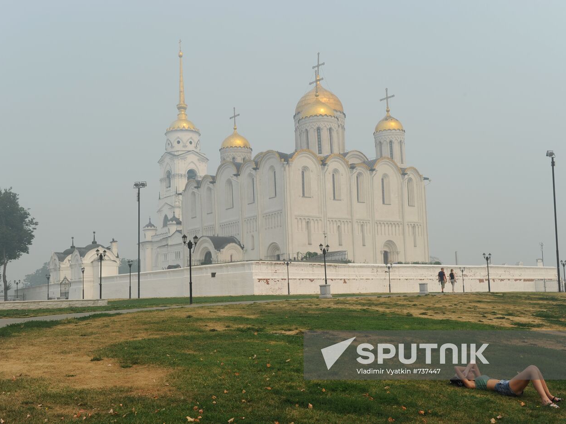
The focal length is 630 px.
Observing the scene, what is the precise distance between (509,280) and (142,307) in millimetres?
45380

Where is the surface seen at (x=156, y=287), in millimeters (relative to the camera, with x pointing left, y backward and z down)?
(9974, -49437, 5937)

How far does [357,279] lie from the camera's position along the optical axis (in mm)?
48050

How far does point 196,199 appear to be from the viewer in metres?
70.3

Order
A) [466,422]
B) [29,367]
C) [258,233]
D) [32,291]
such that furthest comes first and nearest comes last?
[32,291]
[258,233]
[29,367]
[466,422]

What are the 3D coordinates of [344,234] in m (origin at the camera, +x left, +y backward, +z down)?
(-5.89, -60.11, 2.16)

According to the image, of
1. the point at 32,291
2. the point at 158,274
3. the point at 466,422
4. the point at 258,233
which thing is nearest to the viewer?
the point at 466,422

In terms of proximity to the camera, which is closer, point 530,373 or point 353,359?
point 530,373

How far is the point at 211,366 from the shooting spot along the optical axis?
11433 millimetres

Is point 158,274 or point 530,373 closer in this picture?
point 530,373

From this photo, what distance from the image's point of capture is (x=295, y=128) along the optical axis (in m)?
68.6

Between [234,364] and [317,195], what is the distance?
47.3 m

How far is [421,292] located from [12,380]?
94.3 feet

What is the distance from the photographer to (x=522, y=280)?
6205 cm

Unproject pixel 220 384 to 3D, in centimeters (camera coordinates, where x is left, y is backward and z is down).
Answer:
(103, -1025, 281)

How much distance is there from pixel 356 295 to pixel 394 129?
38.9 m

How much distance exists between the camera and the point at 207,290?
44.4 m

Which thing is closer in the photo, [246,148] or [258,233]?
[258,233]

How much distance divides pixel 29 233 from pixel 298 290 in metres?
40.2

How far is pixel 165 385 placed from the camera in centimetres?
1020

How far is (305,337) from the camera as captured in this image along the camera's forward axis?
1423 centimetres

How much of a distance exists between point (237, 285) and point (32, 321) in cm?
2519

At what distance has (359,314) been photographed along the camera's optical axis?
19602mm
